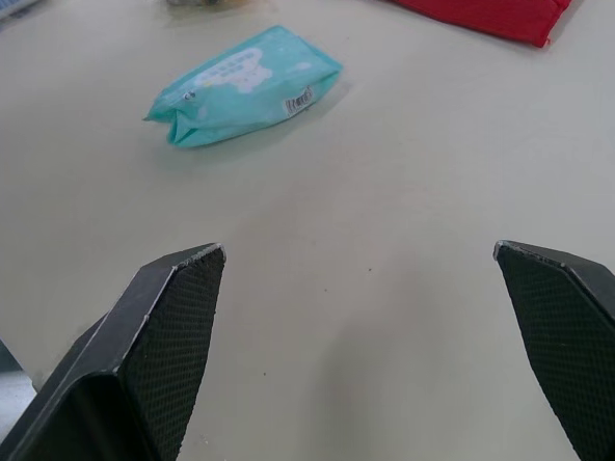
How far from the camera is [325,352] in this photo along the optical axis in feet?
0.429

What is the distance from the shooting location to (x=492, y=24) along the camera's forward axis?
0.818 feet

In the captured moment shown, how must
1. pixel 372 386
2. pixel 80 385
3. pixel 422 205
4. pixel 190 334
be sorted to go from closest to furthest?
pixel 80 385
pixel 190 334
pixel 372 386
pixel 422 205

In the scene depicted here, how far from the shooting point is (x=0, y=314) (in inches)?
6.24

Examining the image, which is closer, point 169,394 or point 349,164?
point 169,394

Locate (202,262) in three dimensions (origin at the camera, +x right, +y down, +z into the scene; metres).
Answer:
(-0.022, 0.007, 0.086)

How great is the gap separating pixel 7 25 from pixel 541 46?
370mm

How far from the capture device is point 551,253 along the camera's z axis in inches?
3.24

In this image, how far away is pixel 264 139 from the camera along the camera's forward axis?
0.694ft

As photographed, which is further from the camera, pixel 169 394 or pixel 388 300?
pixel 388 300

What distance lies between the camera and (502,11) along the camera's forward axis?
253 mm

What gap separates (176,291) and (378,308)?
0.273 feet

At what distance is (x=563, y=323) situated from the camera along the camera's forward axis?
7.2 cm

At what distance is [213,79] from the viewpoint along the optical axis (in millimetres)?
207

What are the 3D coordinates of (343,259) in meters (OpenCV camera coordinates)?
(0.014, 0.011, 0.155)

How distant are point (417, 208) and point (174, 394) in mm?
130

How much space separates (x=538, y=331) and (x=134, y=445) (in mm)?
77

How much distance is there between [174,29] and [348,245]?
219 mm

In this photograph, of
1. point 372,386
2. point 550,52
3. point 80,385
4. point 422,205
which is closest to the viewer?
point 80,385

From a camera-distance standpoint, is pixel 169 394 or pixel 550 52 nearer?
pixel 169 394

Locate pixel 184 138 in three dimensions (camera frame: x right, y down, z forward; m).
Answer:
(-0.061, -0.045, 0.202)

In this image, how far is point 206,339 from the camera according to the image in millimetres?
86

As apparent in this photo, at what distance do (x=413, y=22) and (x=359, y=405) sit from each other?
247 millimetres
